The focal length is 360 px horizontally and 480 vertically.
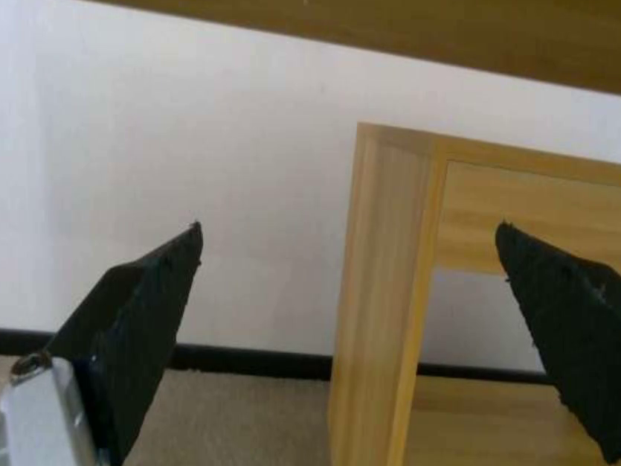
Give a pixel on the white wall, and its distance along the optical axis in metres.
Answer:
(151, 135), 0.761 metres

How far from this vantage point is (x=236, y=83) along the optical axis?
0.743 m

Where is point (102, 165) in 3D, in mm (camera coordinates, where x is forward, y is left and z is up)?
(767, 436, 105)

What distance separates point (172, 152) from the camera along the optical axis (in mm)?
768

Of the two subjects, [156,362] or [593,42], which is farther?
[593,42]

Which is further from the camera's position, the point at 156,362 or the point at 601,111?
the point at 601,111

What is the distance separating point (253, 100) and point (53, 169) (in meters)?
0.430

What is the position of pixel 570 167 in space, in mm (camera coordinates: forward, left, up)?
(313, -231, 44)

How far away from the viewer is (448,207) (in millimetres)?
316

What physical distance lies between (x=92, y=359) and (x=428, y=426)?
2.177 feet

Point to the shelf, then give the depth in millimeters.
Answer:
(388, 292), 403 millimeters

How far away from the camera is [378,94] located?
0.757 meters

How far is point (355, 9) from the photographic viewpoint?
46.8 centimetres

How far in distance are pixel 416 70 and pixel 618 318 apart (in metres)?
0.737

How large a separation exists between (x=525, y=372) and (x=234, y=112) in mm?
846

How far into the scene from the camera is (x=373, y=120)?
76.9 cm

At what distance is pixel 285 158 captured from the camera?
0.781 metres

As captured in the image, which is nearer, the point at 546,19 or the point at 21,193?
the point at 546,19

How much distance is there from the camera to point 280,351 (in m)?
0.853
